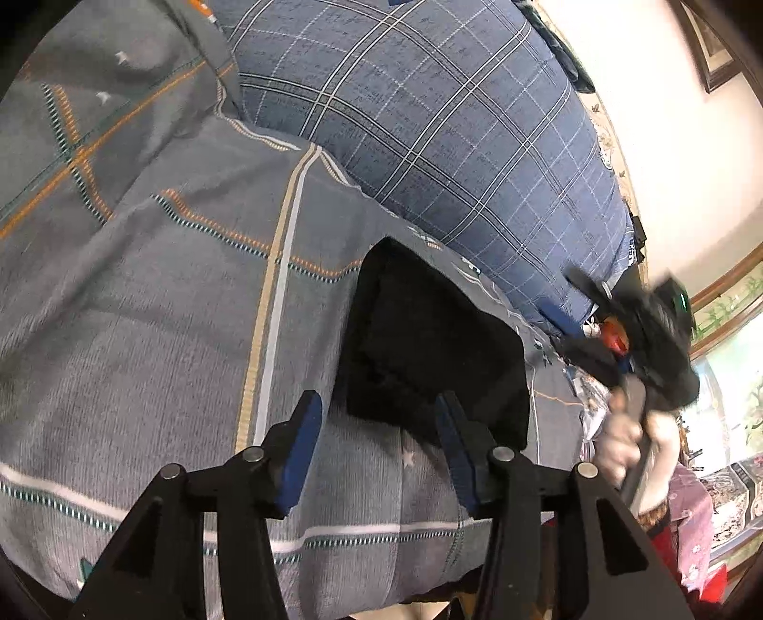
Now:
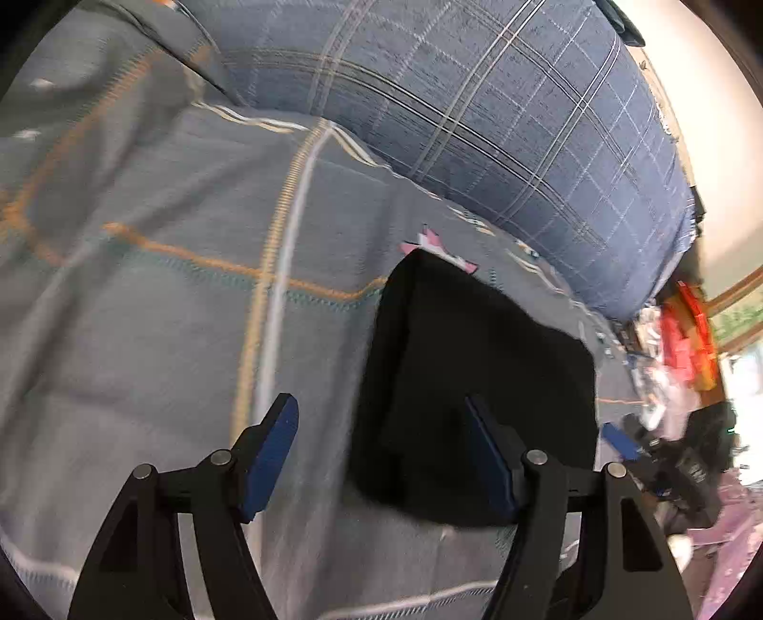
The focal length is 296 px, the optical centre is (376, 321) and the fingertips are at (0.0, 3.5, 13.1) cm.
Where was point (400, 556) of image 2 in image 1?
[373, 476]
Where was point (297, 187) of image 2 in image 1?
[295, 193]
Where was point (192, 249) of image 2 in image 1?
[222, 224]
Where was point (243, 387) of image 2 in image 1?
[258, 323]
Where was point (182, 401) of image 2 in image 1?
[212, 326]
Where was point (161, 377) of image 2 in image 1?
[195, 308]
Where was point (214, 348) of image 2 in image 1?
[237, 293]
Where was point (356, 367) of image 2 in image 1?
[338, 320]
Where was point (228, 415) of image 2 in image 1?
[246, 341]
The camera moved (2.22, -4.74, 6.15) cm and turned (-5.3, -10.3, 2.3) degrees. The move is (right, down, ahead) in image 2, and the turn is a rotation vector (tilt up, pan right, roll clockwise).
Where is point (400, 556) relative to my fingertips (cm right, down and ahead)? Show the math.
In image 1: (373, 476)
Lens distortion: too large to triangulate
Depth by eye ≈ 13.3 cm
Right of the camera ≈ 1.4 cm
Down from the camera ≈ 13.8 cm
From the fingertips = (right, down, depth) - fingertips = (1.4, 13.8, 13.3) - (0.0, 3.5, 13.1) = (1.4, 10.3, 0.2) cm
Between the fingers? no
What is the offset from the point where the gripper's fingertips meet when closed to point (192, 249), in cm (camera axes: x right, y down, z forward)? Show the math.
In image 1: (222, 224)
Lens distortion: significant, but it mostly cancels in the depth
With the camera's turn undone = (222, 224) rotated by (5.3, 10.3, -2.3) degrees = (277, 206)
Disparity in x = 277 - 192 = 85 px
Pixels from centre = 277 - 376 = -99 px
Depth = (focal length × move right - pixels from centre × move ahead) / disparity = (296 × 2.22 - (-99) × 6.15) / 85 = (657.12 - (-608.85)) / 85 = 1265.97 / 85 = 14.9 cm
Right of the camera ≈ -11.1 cm
Down from the camera ≈ -4.4 cm
From the fingertips = (right, down, depth) - fingertips = (-11.1, -4.4, 14.9) - (0.0, 3.5, 13.1) = (-11.1, -7.9, 1.8) cm
Between the fingers? no
